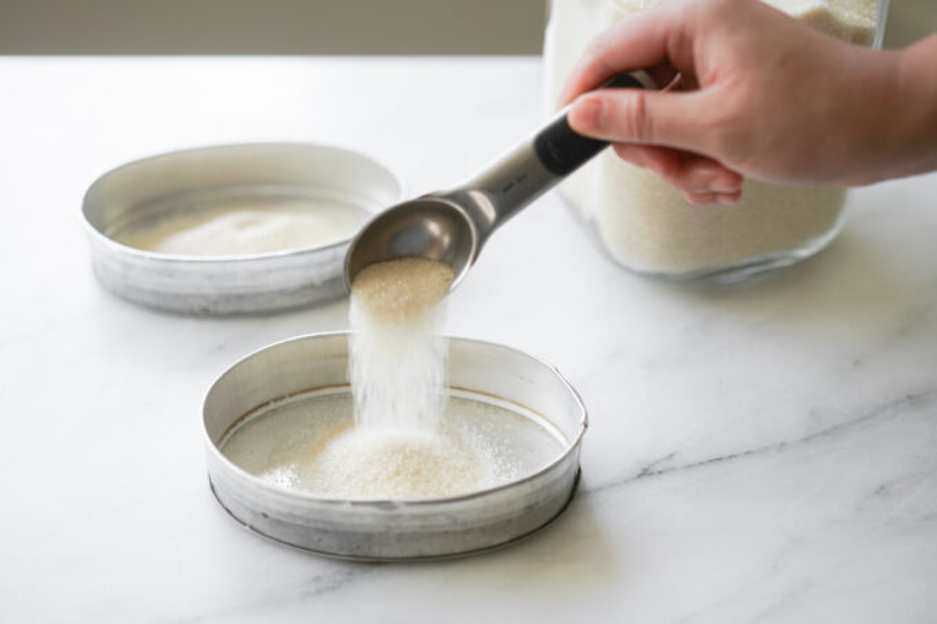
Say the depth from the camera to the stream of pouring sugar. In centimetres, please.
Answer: Approx. 64.2 centimeters
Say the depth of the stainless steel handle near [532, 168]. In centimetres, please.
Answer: Approx. 62.7 centimeters
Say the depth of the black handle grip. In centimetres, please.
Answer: Approx. 62.3 centimeters
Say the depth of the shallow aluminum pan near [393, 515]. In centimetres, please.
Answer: Approx. 55.6 centimeters
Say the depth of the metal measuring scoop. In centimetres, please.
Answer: Approx. 63.1 centimeters
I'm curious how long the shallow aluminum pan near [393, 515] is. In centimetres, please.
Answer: Approx. 13.2 centimeters
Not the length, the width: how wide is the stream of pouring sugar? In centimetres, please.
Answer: Approx. 3.8 centimeters
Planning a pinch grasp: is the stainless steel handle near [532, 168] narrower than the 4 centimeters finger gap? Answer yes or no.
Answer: Yes
